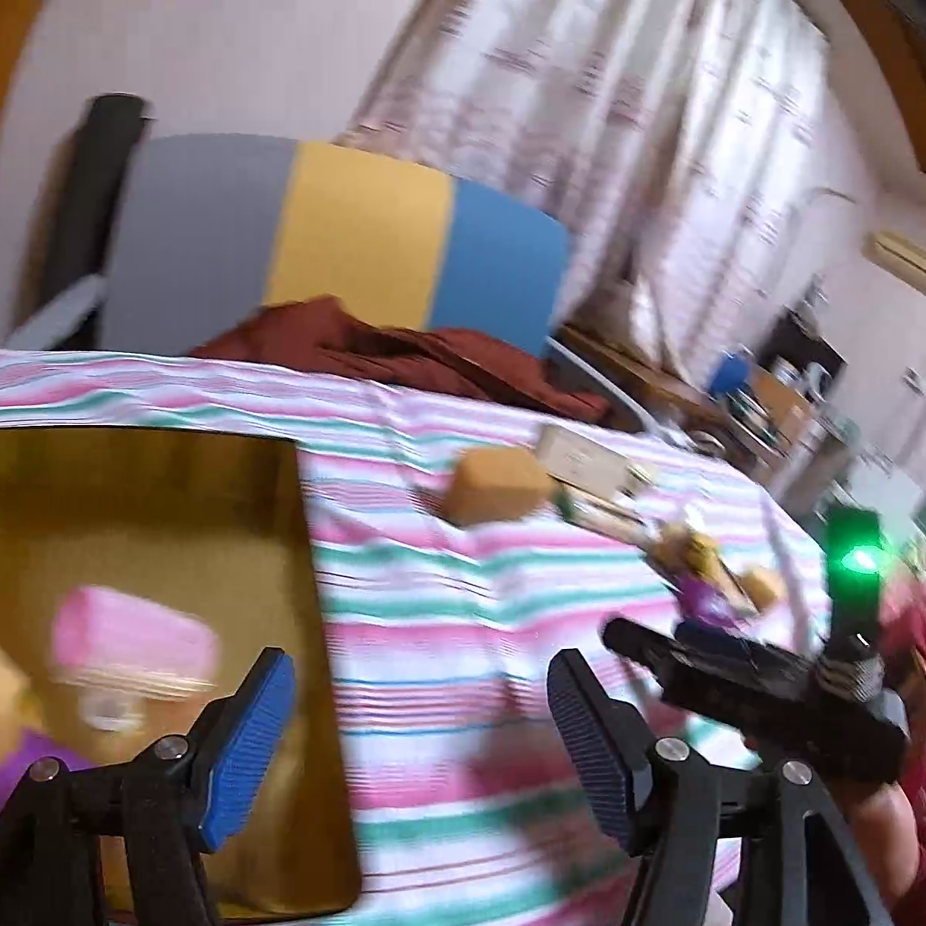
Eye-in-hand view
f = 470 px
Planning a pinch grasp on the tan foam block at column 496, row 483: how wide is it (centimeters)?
6.0

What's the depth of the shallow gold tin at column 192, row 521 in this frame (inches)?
11.3

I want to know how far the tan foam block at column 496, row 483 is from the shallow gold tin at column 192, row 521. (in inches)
8.7

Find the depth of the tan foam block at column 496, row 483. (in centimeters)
35.0

